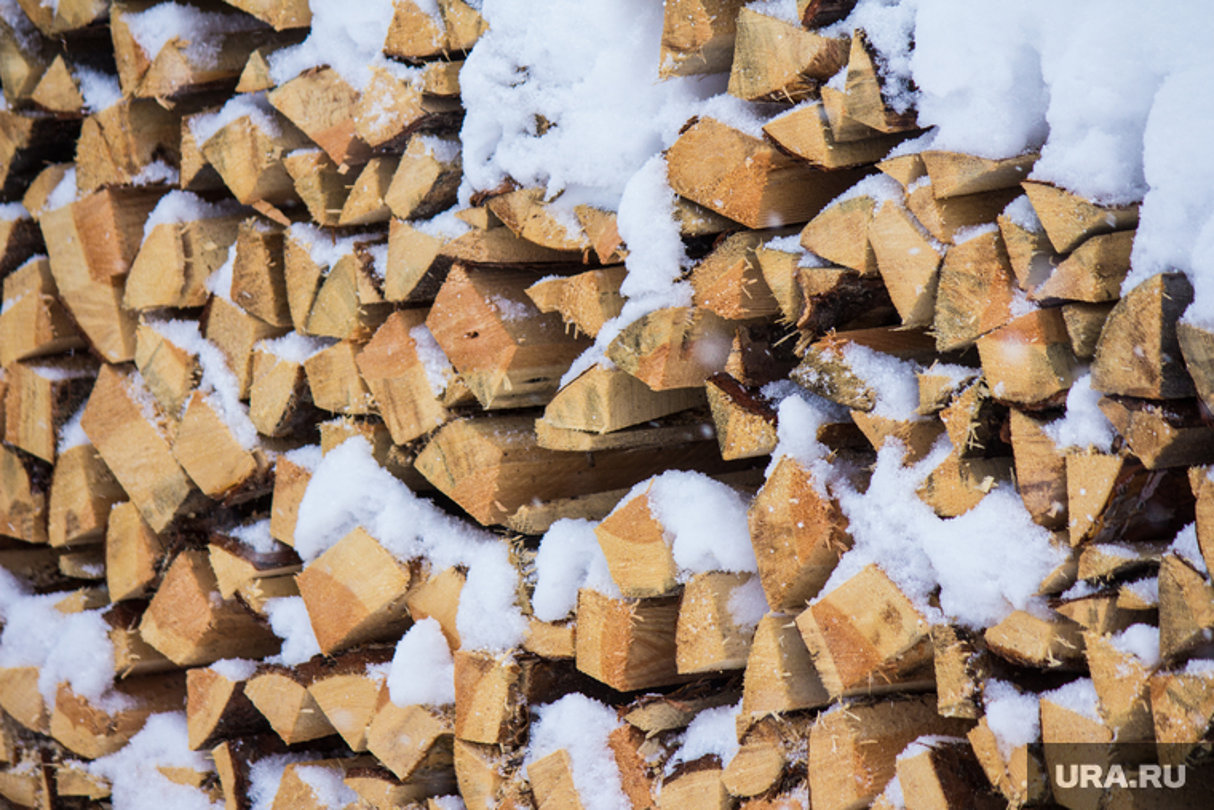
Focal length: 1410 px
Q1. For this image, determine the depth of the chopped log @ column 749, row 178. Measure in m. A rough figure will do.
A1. 1.31

